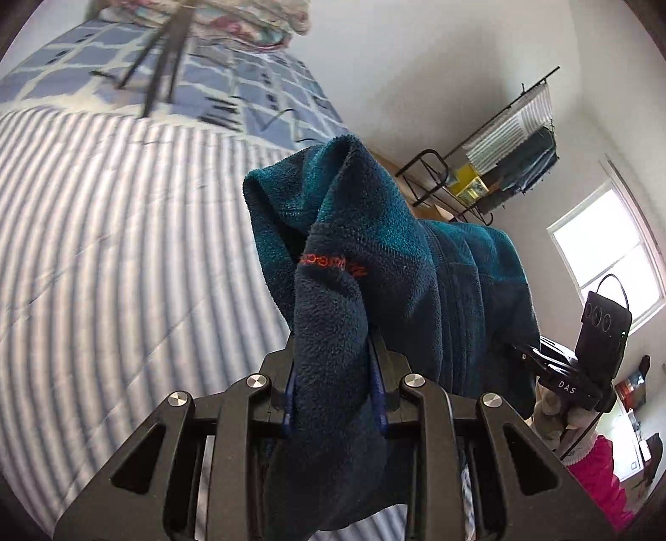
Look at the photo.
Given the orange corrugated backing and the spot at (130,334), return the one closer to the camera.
Not in view
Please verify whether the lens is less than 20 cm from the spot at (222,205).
No
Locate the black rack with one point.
(443,170)
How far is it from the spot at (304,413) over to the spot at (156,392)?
19.2 cm
